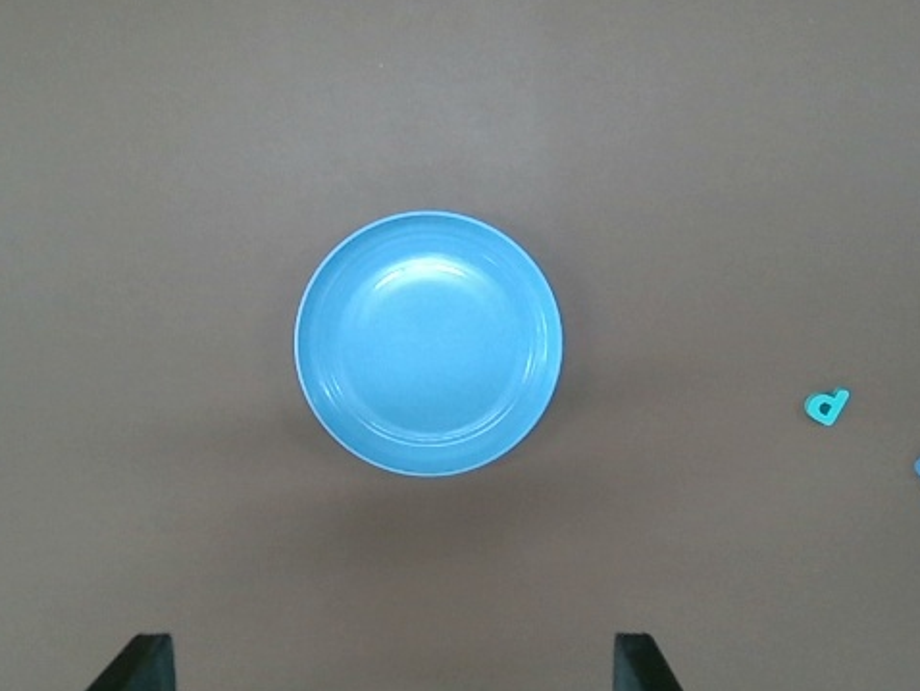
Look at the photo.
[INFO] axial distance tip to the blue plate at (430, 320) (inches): 16.0
